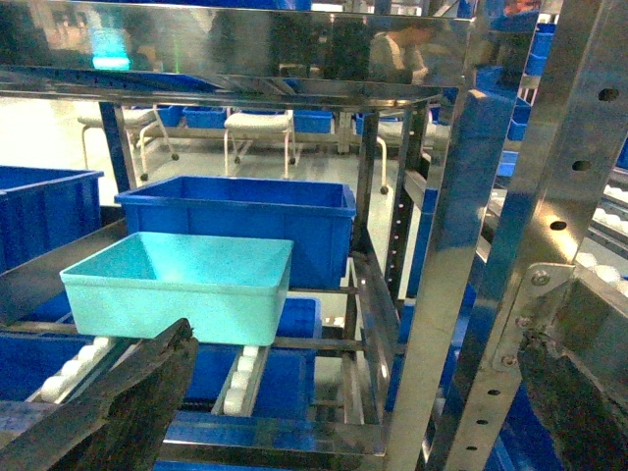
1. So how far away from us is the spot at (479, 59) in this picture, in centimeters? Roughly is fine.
24 cm.
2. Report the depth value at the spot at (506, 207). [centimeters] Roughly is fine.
34 cm.
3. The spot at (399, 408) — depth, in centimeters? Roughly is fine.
38 cm.
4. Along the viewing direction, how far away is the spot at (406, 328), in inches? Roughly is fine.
15 in.
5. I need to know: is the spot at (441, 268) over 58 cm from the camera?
No.
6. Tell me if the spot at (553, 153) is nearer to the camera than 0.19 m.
No.
